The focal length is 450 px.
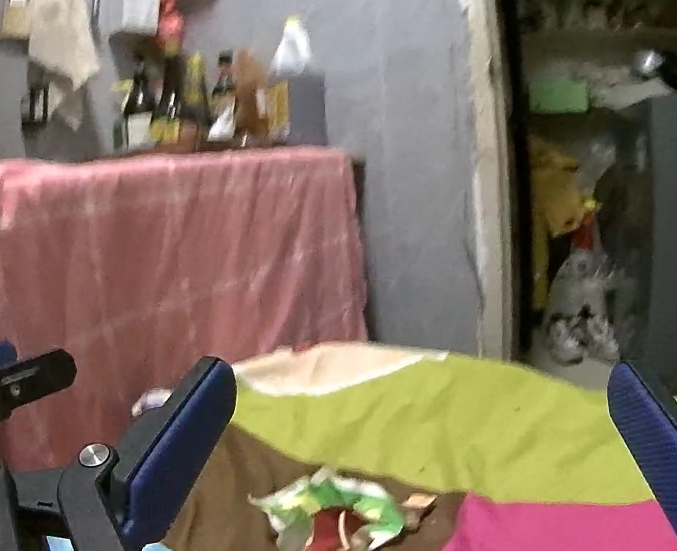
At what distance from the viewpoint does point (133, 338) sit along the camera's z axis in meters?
0.40

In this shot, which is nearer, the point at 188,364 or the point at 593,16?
the point at 188,364

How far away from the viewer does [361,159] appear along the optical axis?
2.691 ft

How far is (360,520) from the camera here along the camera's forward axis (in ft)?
0.71

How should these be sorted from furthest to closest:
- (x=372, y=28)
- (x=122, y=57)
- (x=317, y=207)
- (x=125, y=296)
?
(x=122, y=57), (x=372, y=28), (x=317, y=207), (x=125, y=296)

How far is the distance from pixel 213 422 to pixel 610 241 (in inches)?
66.10

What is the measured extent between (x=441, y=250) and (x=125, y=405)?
59.3 centimetres

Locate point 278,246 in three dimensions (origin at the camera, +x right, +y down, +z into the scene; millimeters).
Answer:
(-80, -37, 588)

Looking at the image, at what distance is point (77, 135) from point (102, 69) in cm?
16.5

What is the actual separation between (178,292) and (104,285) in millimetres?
92

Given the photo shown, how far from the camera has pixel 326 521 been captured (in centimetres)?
21.6

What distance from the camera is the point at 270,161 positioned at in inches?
22.48

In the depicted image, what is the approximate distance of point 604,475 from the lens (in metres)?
0.24

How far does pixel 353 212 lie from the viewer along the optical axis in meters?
0.77

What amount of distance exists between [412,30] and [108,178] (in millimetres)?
601

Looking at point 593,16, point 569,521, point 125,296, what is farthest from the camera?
point 593,16

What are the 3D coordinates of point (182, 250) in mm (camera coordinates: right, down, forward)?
(-164, -24, 451)

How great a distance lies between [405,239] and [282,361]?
44.3 cm

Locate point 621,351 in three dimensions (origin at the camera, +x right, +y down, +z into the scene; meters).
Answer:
(0.921, 0.278, 1.258)

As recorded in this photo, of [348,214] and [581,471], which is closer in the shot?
[581,471]

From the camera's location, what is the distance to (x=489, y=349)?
0.81 m

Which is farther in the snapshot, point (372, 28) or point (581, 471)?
point (372, 28)

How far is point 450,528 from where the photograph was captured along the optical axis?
241mm
